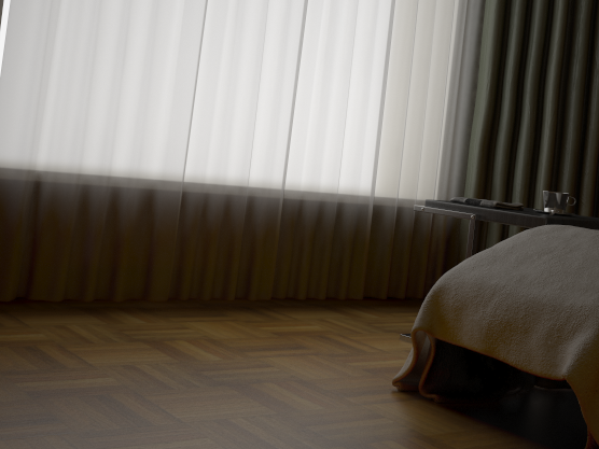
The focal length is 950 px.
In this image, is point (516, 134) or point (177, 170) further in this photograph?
point (516, 134)

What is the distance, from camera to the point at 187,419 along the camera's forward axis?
2.29m

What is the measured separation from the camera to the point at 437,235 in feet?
14.3

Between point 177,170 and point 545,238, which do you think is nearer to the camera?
point 545,238

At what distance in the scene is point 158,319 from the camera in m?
3.43

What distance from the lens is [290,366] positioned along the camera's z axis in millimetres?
2918

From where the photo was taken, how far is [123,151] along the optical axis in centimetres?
345

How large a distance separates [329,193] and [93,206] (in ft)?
3.37

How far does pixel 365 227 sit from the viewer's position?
13.4ft

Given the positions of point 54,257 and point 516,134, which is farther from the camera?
point 516,134

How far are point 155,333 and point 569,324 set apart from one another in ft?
4.76

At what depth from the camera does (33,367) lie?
2611mm

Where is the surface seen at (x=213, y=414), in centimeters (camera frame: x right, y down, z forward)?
(-20, 45, 235)

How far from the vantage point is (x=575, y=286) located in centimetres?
236

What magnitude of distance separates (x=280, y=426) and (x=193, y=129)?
62.5 inches

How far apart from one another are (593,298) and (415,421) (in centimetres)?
55

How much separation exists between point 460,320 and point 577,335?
381 mm

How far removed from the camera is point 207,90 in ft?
11.7

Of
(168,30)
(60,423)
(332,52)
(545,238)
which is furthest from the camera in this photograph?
(332,52)

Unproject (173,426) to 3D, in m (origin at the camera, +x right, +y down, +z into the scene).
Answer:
(-0.28, 0.45, 2.22)

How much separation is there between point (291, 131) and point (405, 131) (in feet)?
2.07

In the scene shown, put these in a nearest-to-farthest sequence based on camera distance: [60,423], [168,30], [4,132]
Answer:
1. [60,423]
2. [4,132]
3. [168,30]

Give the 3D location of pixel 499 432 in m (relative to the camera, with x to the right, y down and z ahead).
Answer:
(0.51, 0.52, 2.44)
